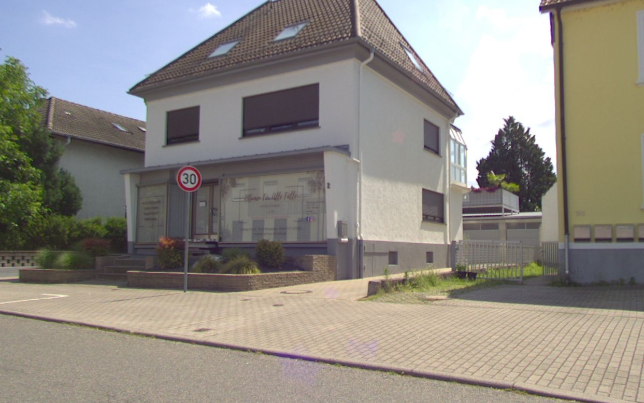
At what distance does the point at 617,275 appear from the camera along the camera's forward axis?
12096 mm

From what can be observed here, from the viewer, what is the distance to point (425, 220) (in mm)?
21720

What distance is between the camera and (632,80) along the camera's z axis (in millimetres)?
12334

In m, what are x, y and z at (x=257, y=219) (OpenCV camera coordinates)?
(-2.13, 0.58, 17.66)

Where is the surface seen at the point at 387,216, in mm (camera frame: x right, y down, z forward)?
(2357, 501, 18370)

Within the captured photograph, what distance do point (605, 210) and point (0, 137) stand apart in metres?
21.5

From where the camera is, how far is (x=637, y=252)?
1192 centimetres

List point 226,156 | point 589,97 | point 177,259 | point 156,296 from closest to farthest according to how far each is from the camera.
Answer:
point 156,296 < point 589,97 < point 177,259 < point 226,156

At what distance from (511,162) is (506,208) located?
1648 inches

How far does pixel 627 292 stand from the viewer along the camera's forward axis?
10447mm

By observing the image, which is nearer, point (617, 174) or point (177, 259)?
point (617, 174)

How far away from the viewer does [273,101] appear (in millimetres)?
18715

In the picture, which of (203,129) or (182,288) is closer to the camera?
(182,288)

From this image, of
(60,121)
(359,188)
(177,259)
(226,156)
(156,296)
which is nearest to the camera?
(156,296)

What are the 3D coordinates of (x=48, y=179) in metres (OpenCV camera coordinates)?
(-12.18, -0.96, 24.16)

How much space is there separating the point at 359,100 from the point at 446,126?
27.3 feet

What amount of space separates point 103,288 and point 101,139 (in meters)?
15.5

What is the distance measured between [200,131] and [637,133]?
14.9 metres

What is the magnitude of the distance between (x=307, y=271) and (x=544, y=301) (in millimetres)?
6975

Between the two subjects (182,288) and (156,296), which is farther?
(182,288)

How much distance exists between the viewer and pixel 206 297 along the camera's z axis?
11.8 meters

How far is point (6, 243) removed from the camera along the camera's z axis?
2114 centimetres

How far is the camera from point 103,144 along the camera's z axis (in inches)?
1067
